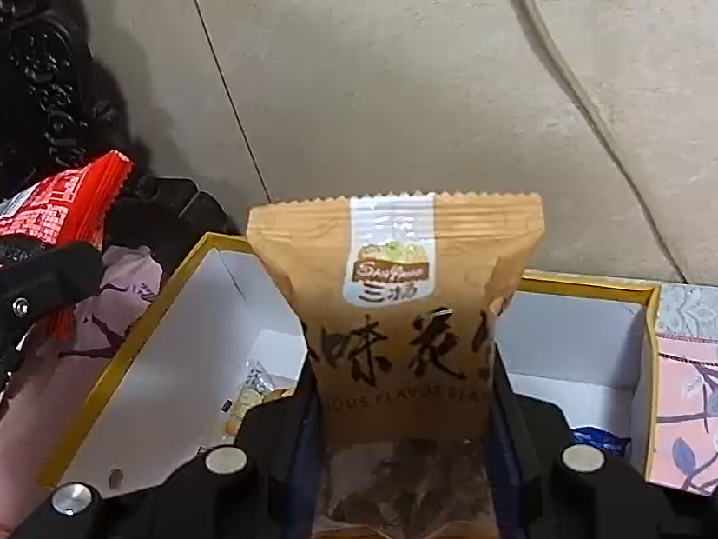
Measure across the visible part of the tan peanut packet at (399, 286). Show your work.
Physical size ≈ 5.1 cm
Edges: (392, 195), (412, 438)
Size in the image = √((412 - 392)² + (438 - 195)²) = 244 px
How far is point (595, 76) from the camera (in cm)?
33.3
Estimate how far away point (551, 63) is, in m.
0.337
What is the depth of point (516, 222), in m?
0.106
